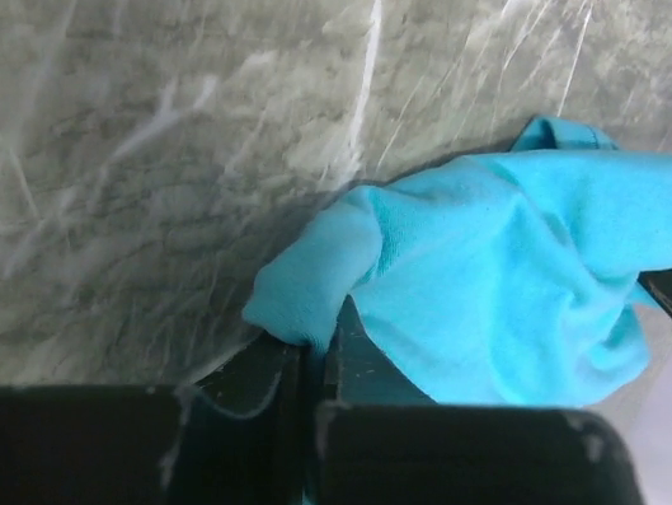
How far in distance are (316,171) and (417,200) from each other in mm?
34

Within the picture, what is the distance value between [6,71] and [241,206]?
5.6 cm

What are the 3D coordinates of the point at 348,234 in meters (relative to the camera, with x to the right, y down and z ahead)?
(0.003, -0.005, 0.130)

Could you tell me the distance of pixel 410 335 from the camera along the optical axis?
173mm

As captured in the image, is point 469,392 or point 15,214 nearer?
point 15,214

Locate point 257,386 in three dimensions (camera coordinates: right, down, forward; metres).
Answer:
(-0.012, 0.021, 0.079)

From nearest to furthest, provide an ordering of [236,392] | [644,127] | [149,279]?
[236,392] < [149,279] < [644,127]

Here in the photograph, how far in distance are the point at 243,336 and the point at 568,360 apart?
0.467 feet

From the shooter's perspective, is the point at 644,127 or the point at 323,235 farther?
the point at 644,127

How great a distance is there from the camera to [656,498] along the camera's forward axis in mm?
708

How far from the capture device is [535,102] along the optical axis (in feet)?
0.613

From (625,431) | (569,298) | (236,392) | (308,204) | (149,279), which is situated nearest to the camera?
(236,392)

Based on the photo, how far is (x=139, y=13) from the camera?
92mm

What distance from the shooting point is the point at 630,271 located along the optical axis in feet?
0.656

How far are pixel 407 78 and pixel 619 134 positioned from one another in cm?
16.2

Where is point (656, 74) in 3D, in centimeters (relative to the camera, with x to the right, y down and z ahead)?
(16.1, -8.9, 24.3)

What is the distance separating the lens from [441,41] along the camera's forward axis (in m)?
0.143

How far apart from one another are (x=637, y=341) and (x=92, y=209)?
0.834 ft

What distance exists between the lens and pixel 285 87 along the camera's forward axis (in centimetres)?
11.8

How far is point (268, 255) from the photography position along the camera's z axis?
0.455ft

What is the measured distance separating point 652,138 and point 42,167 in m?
0.301

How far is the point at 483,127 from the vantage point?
17.4 cm

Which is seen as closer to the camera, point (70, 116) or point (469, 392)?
point (70, 116)
